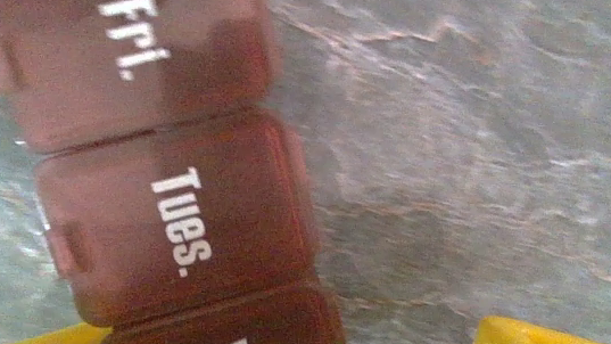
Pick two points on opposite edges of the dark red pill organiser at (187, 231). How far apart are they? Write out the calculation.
Physical size ≈ 3.9 cm
Edge pixels: (39, 189), (283, 125)
Size in the image = √((283 - 39)² + (189 - 125)²) = 252 px
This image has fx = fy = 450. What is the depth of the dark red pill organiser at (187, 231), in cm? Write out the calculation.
Distance = focal length · physical size / size in the image = 450 · 3.9 / 252 = 7.0 cm
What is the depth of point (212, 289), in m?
0.074
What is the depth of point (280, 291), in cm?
7.5
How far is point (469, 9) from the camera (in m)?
0.091
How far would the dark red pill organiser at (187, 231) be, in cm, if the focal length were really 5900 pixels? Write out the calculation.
Distance = focal length · physical size / size in the image = 5900 · 3.9 / 252 = 91.3 cm
